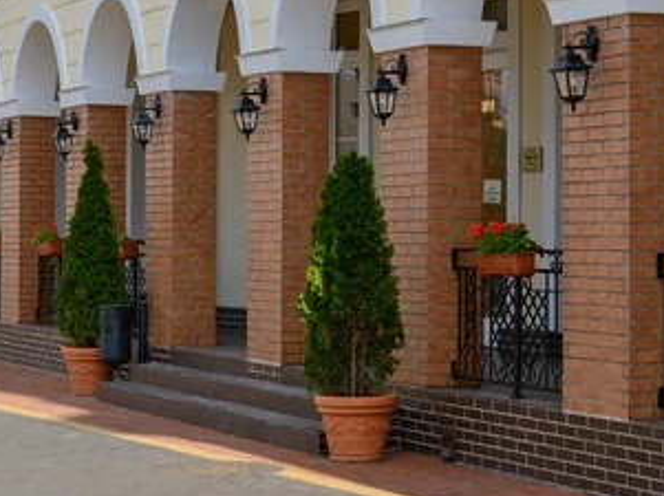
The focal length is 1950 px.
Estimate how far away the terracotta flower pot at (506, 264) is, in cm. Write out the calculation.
Opposite edges: (477, 266), (536, 262)
True span ~ 39.4 cm
Span in the image = sqrt((536 - 477)**2 + (266 - 262)**2) = 59 px
Distance from the camera = focal length * true span / span in the image = 1950 * 39.4 / 59 = 1302.2 cm
